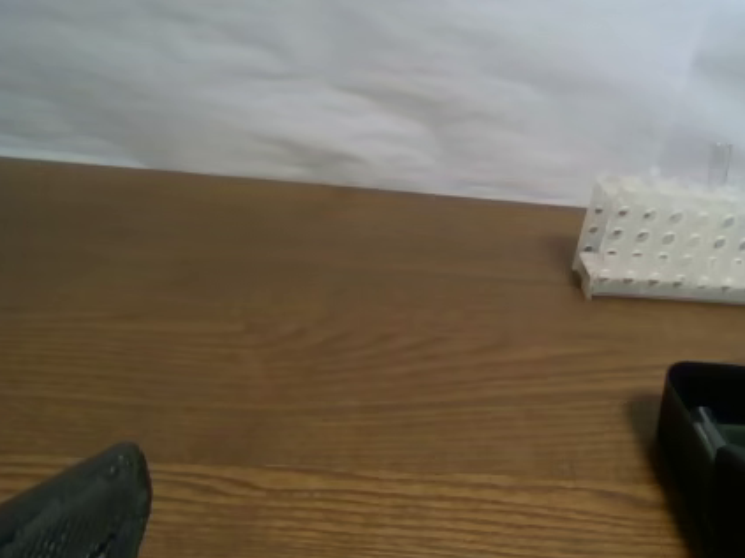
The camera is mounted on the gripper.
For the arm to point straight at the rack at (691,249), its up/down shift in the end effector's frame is 11.7 cm down.
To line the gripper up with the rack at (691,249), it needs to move 20.9 cm right.
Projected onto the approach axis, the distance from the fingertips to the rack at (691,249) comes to 36.1 cm.
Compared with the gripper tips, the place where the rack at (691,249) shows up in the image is higher.
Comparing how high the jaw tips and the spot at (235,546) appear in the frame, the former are higher.
